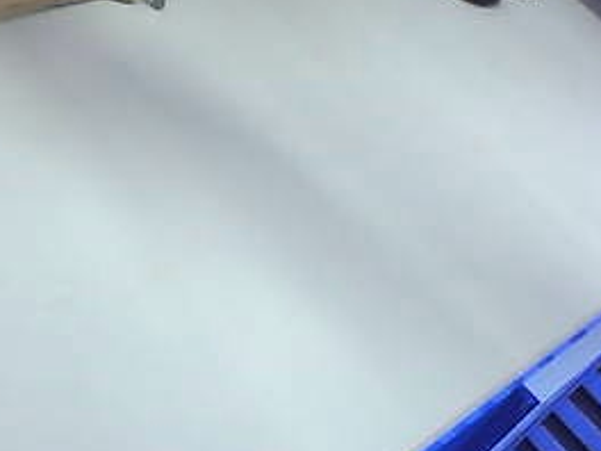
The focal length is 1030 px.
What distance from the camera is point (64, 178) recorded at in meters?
0.329

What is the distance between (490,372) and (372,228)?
0.067m

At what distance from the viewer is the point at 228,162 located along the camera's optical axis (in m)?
0.376

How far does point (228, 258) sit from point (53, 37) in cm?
11.4

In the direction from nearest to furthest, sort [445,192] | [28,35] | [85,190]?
[85,190], [28,35], [445,192]

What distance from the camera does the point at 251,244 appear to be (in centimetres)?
35.0

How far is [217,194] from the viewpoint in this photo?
0.360 m

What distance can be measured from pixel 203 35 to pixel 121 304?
0.164m

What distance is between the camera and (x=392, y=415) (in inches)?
12.77

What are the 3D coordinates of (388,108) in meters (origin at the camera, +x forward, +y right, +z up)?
(0.456, 0.039, 0.052)

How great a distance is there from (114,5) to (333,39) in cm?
11.2

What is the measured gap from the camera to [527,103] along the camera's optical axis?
20.63 inches

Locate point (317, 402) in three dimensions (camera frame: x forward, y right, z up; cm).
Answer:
(31.3, 0.5, -5.3)

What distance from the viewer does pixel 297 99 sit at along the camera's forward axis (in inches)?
16.86

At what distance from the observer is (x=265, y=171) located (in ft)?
1.252

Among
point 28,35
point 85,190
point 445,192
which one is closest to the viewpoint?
point 85,190

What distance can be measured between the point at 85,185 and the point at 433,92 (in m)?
0.210

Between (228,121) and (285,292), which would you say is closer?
(285,292)

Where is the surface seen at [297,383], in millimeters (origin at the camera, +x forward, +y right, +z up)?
(314, -1, -48)

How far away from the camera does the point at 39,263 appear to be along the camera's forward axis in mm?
299

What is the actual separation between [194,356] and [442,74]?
25.2 cm

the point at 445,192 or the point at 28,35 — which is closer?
the point at 28,35
